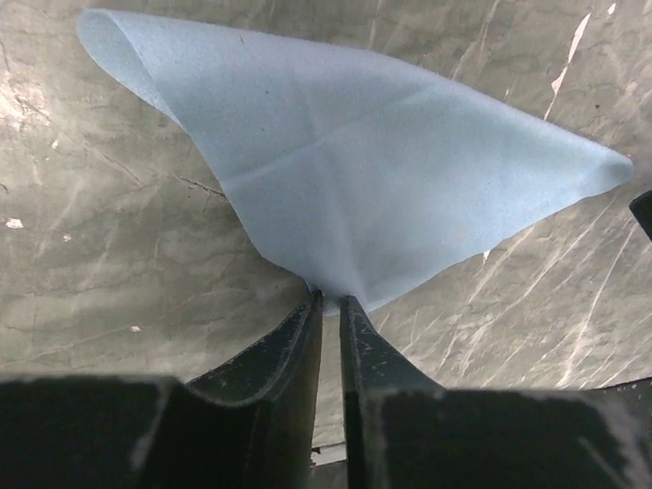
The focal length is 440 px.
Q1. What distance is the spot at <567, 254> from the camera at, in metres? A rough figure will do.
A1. ~0.18 metres.

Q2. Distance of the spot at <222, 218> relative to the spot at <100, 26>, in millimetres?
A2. ~53 millimetres.

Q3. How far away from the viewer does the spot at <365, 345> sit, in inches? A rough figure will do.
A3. ~4 inches.

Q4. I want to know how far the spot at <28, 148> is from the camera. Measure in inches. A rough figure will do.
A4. ~4 inches.

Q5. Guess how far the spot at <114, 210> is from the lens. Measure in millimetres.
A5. ~115 millimetres.

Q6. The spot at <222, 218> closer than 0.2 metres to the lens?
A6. Yes.

